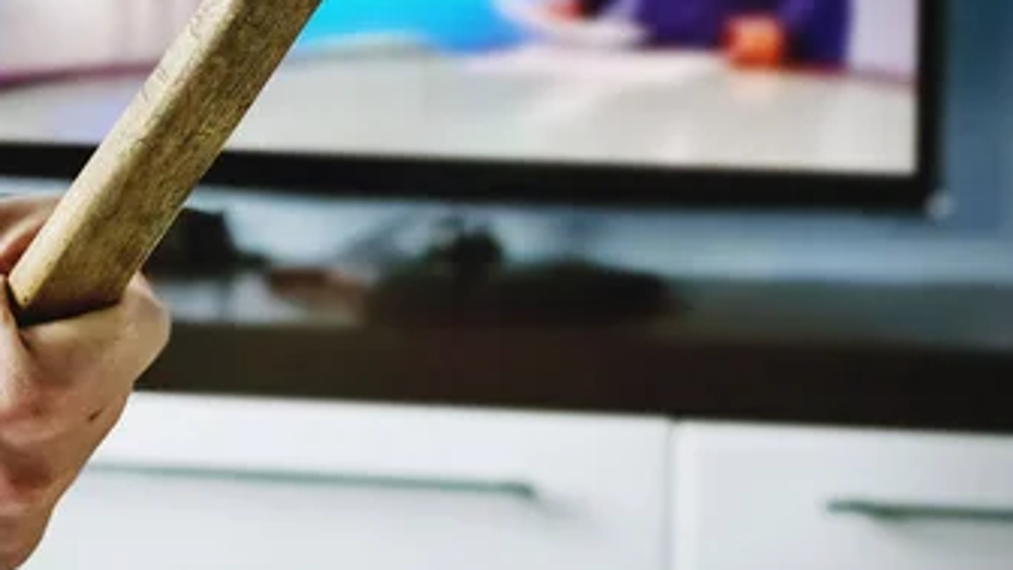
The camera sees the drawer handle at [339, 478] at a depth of 2.41 metres.
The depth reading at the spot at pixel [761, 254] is 2.75 metres.
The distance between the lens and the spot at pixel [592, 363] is 2.40 metres.
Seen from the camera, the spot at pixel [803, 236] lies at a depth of 2.74 metres.
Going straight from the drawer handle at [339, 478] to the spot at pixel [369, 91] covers 0.43 metres.
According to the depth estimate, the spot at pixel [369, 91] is 2.68 metres from the camera.
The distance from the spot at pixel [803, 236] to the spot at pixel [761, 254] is 0.04 metres.
